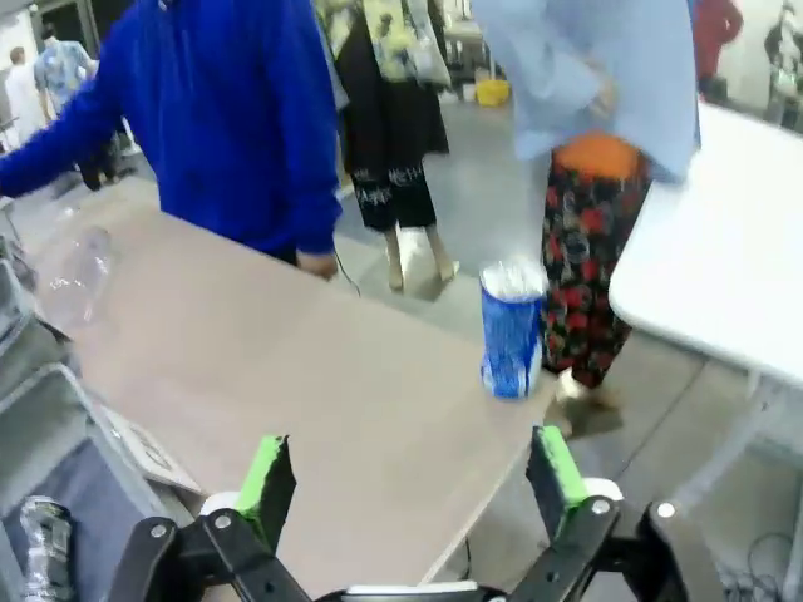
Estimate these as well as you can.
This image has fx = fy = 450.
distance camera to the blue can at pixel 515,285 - 0.33 meters
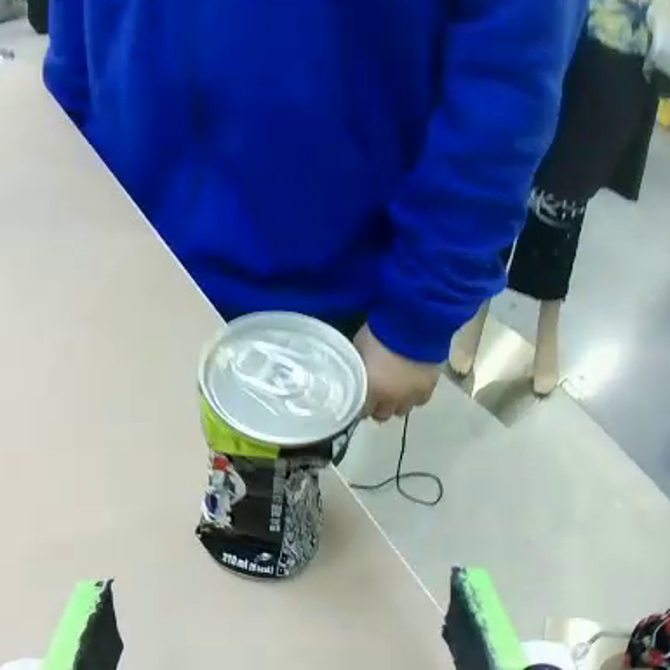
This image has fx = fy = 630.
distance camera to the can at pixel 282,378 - 0.19 meters
